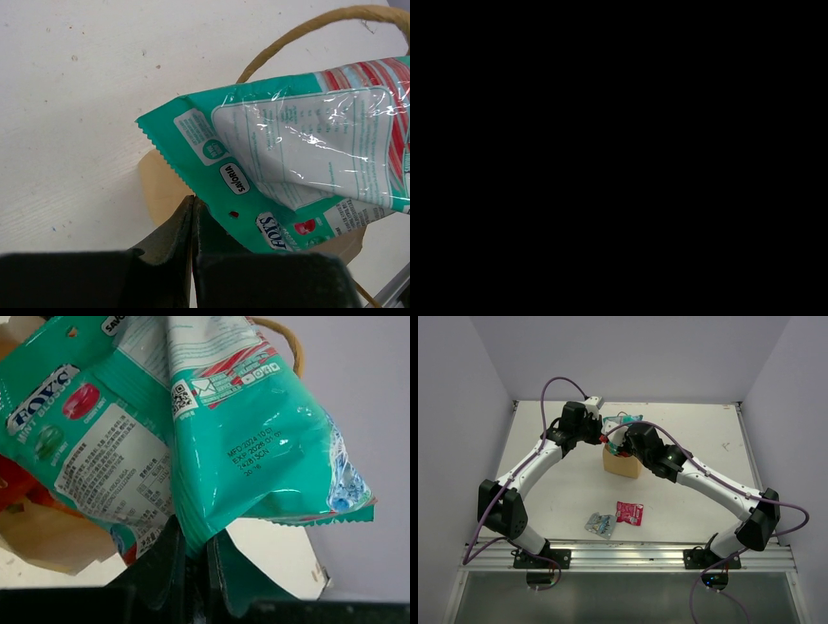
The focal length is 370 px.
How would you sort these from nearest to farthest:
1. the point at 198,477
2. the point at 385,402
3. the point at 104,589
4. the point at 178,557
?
the point at 104,589 < the point at 178,557 < the point at 198,477 < the point at 385,402

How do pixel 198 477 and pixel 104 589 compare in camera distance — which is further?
pixel 198 477

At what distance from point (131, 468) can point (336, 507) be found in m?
0.080

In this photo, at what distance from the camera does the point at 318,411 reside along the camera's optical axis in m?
0.134

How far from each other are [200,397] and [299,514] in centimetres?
5.3

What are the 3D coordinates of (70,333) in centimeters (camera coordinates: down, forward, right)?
(-6.4, 17.3, -6.3)

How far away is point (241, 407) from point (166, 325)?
4.7 centimetres

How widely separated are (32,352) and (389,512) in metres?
0.612

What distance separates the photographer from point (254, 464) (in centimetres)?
12.6

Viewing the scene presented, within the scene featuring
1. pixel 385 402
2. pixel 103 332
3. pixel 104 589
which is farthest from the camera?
pixel 385 402

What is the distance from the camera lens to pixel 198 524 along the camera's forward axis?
0.386ft

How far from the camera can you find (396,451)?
556mm

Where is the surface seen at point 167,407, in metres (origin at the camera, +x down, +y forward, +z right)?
(-0.025, 0.149, -0.015)

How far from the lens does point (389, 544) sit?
66.7 cm

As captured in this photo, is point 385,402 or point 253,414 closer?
point 253,414

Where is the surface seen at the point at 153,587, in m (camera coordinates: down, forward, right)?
(0.023, 0.073, -0.010)

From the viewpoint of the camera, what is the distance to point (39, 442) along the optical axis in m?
0.163

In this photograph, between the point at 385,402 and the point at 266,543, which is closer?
the point at 385,402

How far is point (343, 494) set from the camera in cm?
13.0

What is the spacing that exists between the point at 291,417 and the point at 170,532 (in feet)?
0.192

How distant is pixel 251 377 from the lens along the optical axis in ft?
0.453

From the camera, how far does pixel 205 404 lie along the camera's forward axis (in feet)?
0.437

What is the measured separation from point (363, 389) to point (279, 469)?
466mm
